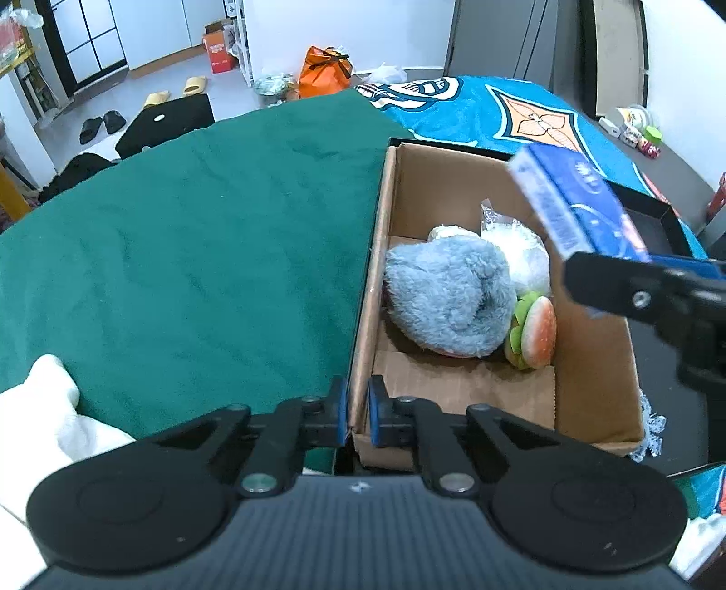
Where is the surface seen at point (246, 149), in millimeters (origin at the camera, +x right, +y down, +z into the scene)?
(-138, -190, 371)

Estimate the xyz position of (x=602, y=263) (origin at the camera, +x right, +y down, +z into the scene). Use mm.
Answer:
(67, -11, 75)

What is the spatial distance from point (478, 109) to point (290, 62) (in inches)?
41.93

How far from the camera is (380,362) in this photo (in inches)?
8.79

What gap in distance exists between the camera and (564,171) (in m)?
0.097

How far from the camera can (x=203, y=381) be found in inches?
9.21

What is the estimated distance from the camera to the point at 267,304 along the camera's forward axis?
0.878ft

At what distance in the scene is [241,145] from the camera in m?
0.375

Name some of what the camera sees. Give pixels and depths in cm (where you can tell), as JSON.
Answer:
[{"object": "crinkly clear bag", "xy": [517, 250]}, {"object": "small burger toy", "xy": [536, 334], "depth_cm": 19.5}, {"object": "fluffy grey-blue plush", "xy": [447, 300], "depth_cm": 18.7}, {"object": "open cardboard box", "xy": [595, 377], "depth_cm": 16.7}]

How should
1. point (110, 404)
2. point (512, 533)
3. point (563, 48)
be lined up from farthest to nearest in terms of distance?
point (563, 48)
point (110, 404)
point (512, 533)

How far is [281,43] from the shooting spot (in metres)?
1.014

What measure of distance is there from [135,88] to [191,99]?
126.6 cm

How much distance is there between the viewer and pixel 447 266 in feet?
0.618

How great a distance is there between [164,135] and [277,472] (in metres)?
1.032

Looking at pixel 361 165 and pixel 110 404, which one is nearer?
pixel 110 404

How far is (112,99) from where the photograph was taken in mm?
1439

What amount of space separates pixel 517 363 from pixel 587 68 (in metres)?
0.733

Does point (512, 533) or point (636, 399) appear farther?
point (636, 399)
